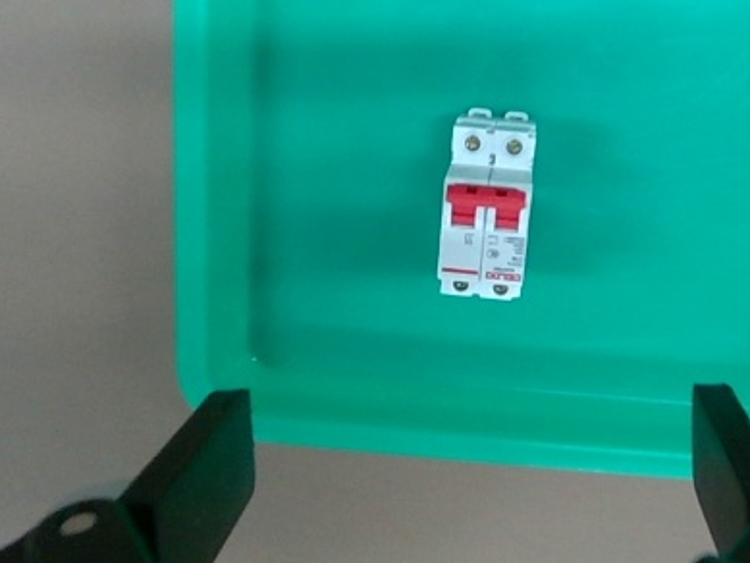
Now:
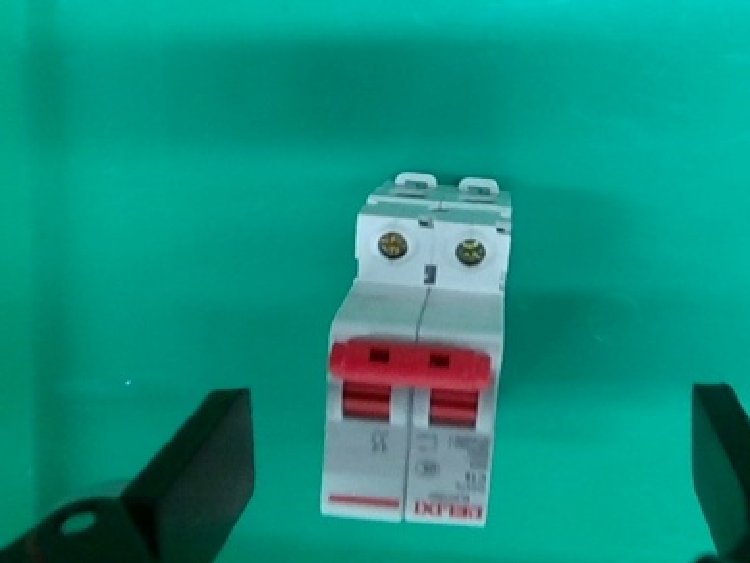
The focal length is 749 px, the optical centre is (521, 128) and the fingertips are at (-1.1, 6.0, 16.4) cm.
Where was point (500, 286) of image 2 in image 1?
[529, 165]
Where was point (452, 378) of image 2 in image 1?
[507, 203]
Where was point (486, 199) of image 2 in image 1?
[521, 122]
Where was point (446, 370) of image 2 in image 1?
[504, 198]
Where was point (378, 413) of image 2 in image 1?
[469, 223]
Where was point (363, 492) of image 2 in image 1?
[459, 266]
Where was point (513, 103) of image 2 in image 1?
[537, 68]
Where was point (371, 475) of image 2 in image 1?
[464, 256]
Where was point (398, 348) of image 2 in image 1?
[480, 187]
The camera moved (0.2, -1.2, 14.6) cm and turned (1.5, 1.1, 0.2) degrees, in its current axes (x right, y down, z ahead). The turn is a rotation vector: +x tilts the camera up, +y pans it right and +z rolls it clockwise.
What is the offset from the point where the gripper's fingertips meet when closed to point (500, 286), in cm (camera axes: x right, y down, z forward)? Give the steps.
Same point in image 1: (529, 165)
Lens distortion: small
With the camera's turn undone = (529, 165) rotated by (-1.5, -1.1, -0.2) degrees = (515, 185)
Shift in y = 185 − 286 = -101 px
Pixels from centre = 185 − 128 = 57 px
Depth = (focal length × move down − pixels from centre × move ahead) / shift = (749 × (-1.2) − 57 × 14.6) / (-101) = (-898.8 − 832.2) / (-101) = -1731 / (-101) = 17.1 cm
Right of the camera = (x − centre x) × depth / focal length = (500 − 521) × 17.1 / 749 = -0.5 cm
Down from the camera = (y − centre y) × depth / focal length = (286 − 128) × 17.1 / 749 = 3.6 cm
Offset = (right, down, depth) − fingertips = (-0.5, 3.6, 17.1) − (-1.1, 6.0, 16.4) = (0.6, -2.4, 0.7) cm
If I closed now, would that point be between the fingertips? no
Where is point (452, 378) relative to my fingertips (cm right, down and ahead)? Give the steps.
Same point in image 1: (507, 203)
Lens distortion: small
With the camera's turn undone = (507, 203) rotated by (-1.5, -1.1, -0.2) degrees = (493, 223)
Shift in y = 223 − 378 = -155 px
Pixels from centre = 223 − 128 = 95 px
Depth = (focal length × move down − pixels from centre × move ahead) / shift = (749 × (-1.2) − 95 × 14.6) / (-155) = (-898.8 − 1387) / (-155) = -2285.8 / (-155) = 14.7 cm
Right of the camera = (x − centre x) × depth / focal length = (452 − 521) × 14.7 / 749 = -1.4 cm
Down from the camera = (y − centre y) × depth / focal length = (378 − 128) × 14.7 / 749 = 4.9 cm
Offset = (right, down, depth) − fingertips = (-1.4, 4.9, 14.7) − (-1.1, 6.0, 16.4) = (-0.3, -1.1, -1.7) cm
If I closed now, would that point be between the fingertips? maybe
